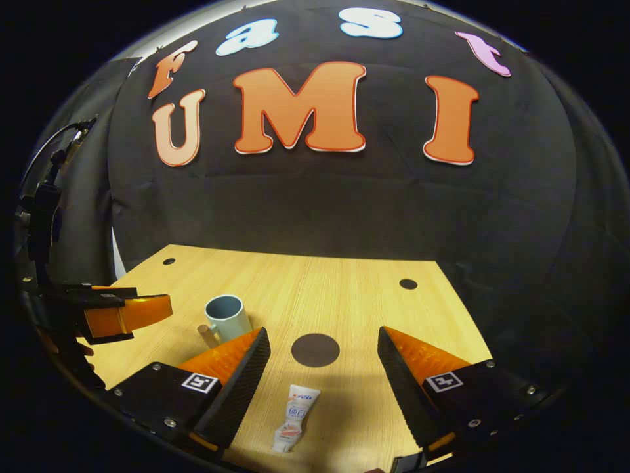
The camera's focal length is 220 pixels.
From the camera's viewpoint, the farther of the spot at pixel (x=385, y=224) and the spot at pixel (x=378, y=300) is the spot at pixel (x=385, y=224).
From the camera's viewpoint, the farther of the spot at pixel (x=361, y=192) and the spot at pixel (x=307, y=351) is the spot at pixel (x=361, y=192).
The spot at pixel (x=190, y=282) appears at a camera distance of 579 millimetres.
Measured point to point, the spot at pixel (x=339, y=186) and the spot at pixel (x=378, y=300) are 363 millimetres apart.
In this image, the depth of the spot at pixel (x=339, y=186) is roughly 574 millimetres.
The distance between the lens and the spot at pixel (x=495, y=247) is 517 millimetres.
